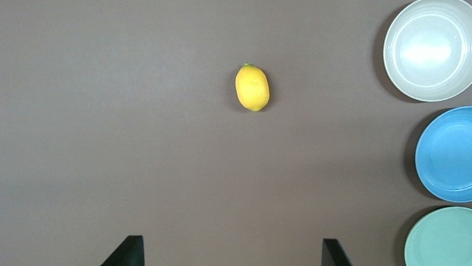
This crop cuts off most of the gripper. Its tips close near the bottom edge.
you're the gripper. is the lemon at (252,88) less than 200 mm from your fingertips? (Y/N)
N
